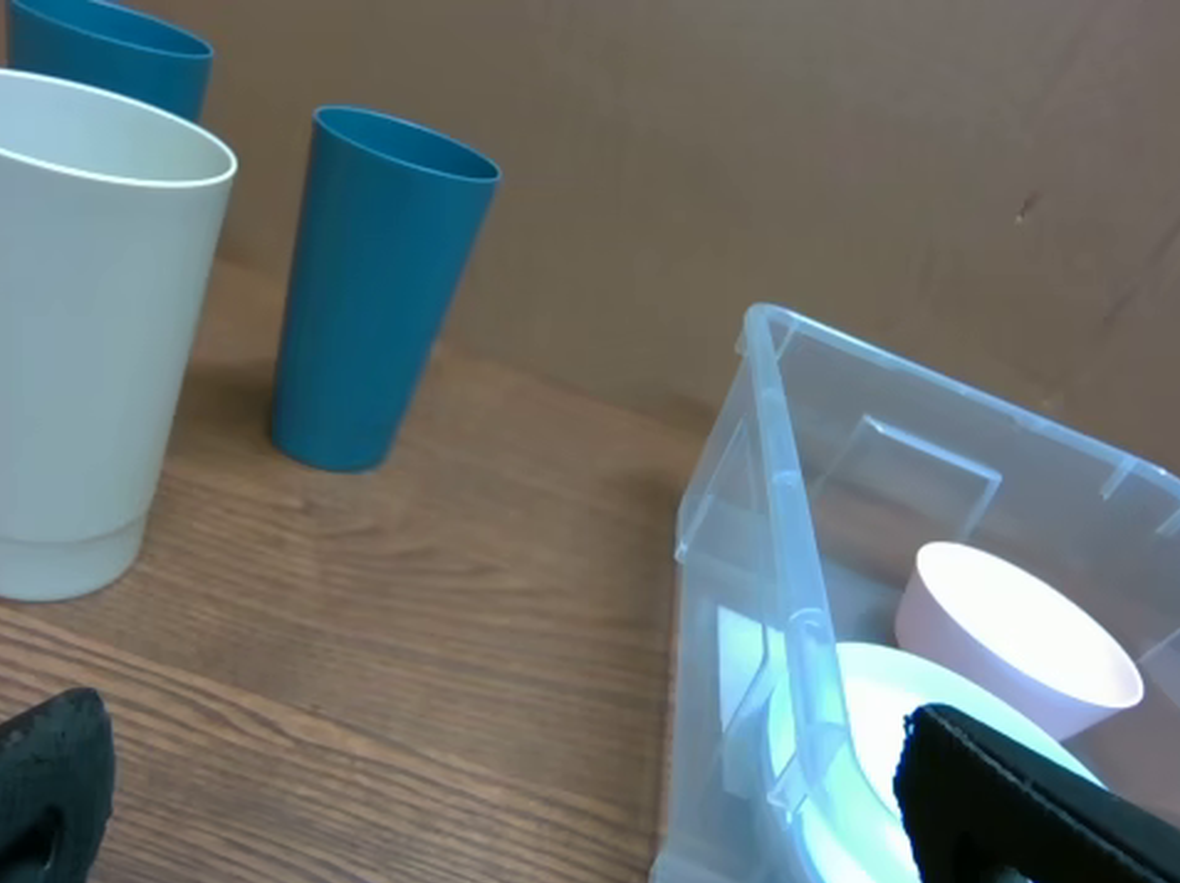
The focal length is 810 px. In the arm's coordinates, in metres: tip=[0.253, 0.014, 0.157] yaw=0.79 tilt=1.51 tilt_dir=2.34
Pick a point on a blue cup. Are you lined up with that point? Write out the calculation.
Blue cup: at (397, 196)
Going straight down, the gripper lands: below the picture
Offset right in the picture ≈ -0.047 m
Offset up in the picture ≈ 0.282 m
Picture right, in the arm's axes = (cos(yaw), sin(yaw)) = (cos(0.79), sin(0.79)) = (0.704, 0.710)
Picture up, in the arm's axes = (-sin(yaw), cos(yaw)) = (-0.710, 0.704)
Move = offset right × picture right + offset up × picture up = -0.047 × (0.704, 0.710) + 0.282 × (-0.710, 0.704) = (-0.233, 0.165) m
Target = tip + move = (0.253, 0.014) + (-0.233, 0.165) = (0.020, 0.179) m
Distance to move = √((-0.233)² + 0.165²) = 0.286 m
Lined up (within 0.02 m)? 0.286 ≥ 0.02, so no
